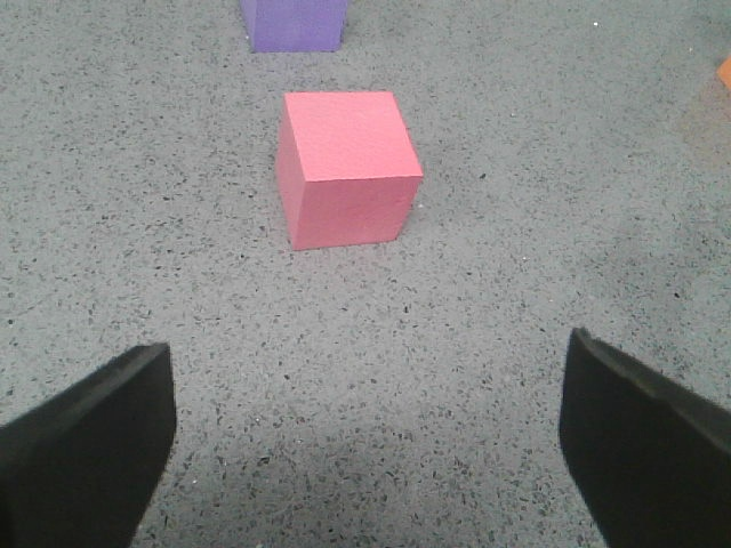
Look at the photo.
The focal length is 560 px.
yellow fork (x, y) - Can't see any yellow fork
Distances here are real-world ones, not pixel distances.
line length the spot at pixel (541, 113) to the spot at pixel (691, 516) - 0.375 m
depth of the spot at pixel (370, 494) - 0.240 m
